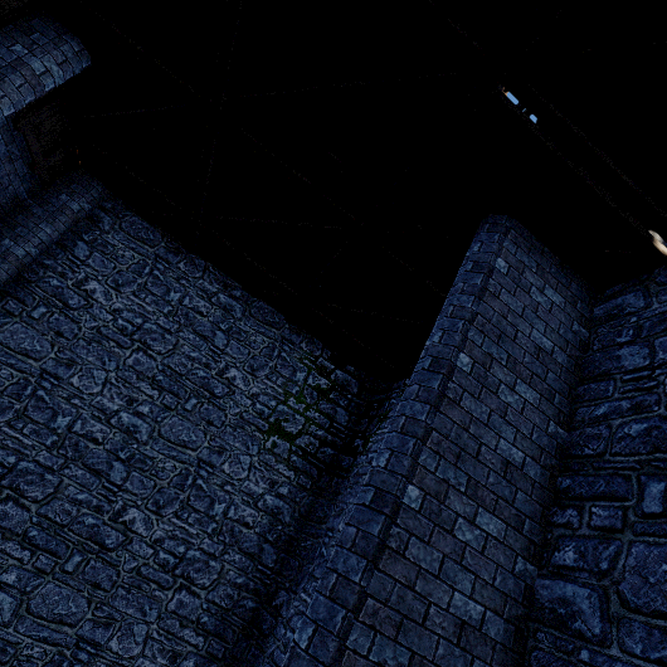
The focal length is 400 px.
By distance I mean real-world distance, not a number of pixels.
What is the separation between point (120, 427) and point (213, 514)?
8.58 feet

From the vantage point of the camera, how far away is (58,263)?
8.70 metres

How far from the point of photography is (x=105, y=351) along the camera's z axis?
8491 millimetres

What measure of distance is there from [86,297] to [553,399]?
8.96 meters

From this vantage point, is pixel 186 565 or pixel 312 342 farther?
pixel 312 342

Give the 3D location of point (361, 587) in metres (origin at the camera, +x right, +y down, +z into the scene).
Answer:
(0.22, 2.00, 3.08)

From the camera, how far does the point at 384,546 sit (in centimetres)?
322

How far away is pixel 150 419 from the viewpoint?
8.41 meters

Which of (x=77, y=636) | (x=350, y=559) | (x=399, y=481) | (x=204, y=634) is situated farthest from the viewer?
(x=204, y=634)

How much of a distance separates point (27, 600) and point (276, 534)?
442 cm

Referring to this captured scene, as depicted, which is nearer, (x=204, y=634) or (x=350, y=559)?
(x=350, y=559)

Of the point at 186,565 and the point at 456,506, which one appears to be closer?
the point at 456,506

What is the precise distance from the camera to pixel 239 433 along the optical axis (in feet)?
29.6

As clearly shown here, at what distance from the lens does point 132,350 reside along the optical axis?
8.72m

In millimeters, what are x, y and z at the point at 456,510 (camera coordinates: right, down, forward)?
(1118, 1619, 3592)

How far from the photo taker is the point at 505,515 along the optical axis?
3786 mm

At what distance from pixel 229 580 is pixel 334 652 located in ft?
20.3

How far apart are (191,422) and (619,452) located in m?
7.66

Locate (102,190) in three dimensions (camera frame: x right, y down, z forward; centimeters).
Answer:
(-526, -322, 936)

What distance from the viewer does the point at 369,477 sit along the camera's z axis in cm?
369

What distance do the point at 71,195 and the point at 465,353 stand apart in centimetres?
909

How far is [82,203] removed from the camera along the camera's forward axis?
9.04 metres

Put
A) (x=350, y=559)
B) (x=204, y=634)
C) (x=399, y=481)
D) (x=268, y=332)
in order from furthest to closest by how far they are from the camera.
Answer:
(x=268, y=332)
(x=204, y=634)
(x=399, y=481)
(x=350, y=559)
